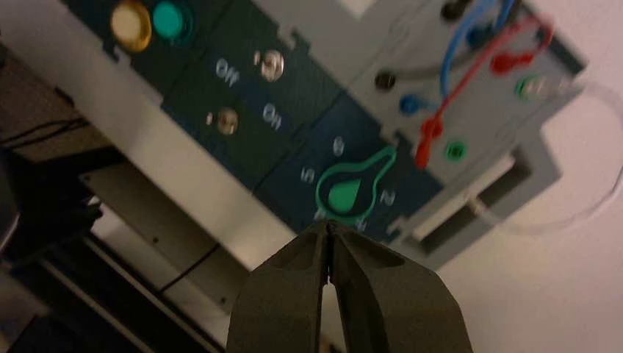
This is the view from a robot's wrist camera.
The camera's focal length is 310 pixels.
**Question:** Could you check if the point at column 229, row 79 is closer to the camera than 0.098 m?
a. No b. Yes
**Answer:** a.

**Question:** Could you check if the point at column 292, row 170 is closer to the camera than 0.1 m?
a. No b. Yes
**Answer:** a.

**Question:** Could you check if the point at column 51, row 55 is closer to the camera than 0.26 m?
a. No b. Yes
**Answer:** a.

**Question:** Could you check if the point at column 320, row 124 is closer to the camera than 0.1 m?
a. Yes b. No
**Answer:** b.

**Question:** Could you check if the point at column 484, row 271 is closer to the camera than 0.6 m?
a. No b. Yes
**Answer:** b.

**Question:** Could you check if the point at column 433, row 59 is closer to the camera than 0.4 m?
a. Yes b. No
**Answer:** a.

